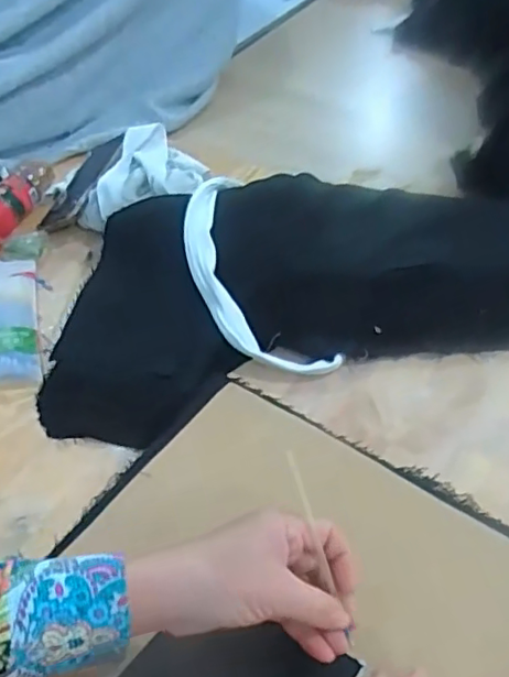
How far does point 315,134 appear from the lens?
861 millimetres

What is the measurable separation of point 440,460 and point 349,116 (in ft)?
1.788

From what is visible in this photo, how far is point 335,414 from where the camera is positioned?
1.747 feet

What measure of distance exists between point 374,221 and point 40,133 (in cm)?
48.0

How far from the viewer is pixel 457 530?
0.434 meters

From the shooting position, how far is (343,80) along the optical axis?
0.918 meters

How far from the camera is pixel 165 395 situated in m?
0.533

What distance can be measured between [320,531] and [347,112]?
664 millimetres

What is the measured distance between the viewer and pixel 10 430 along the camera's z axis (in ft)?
1.753

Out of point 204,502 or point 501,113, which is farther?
point 501,113

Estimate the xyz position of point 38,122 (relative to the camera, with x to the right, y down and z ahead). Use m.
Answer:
(-0.276, -0.273, 0.834)

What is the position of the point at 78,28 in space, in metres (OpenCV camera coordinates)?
(-0.223, -0.392, 0.842)

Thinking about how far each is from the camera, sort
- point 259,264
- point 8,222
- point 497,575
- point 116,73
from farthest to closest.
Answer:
point 116,73 → point 8,222 → point 259,264 → point 497,575

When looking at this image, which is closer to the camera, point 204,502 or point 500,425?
point 204,502

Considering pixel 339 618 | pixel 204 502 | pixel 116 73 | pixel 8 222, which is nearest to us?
pixel 339 618

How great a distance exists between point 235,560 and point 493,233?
1.376 ft

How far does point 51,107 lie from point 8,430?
48.1 centimetres

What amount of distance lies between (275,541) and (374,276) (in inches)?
11.69

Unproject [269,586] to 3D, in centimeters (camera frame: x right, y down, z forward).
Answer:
(0.8, 13.8, 34.2)

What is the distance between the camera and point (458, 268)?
0.588m

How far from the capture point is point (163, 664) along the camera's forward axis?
1.248 ft

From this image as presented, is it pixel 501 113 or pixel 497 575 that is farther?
pixel 501 113

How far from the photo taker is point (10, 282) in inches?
25.58
